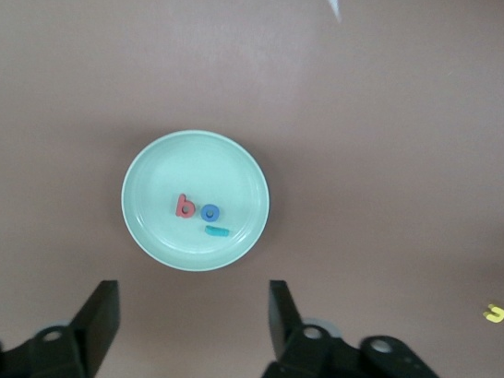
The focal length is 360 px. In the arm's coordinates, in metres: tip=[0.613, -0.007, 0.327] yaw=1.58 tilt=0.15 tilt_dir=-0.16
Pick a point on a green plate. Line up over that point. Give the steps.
Green plate: at (199, 165)
Where the gripper would land: (214, 149)
Offset right in the picture: about -0.020 m
Offset up in the picture: about -0.023 m
Picture right, in the arm's axes = (cos(yaw), sin(yaw)) = (cos(1.58), sin(1.58)) = (-0.009, 1.000)
Picture up, in the arm's axes = (-sin(yaw), cos(yaw)) = (-1.000, -0.009)
Move = offset right * picture right + offset up * picture up = -0.020 * (-0.009, 1.000) + (-0.023) * (-1.000, -0.009) = (0.023, -0.020) m
Target = tip + move = (0.613, -0.007) + (0.023, -0.020) = (0.636, -0.027) m
Distance to move = sqrt(0.023^2 + (-0.020)^2) = 0.030 m
Lined up before moving (within 0.02 m)? 0.030 >= 0.02, so no
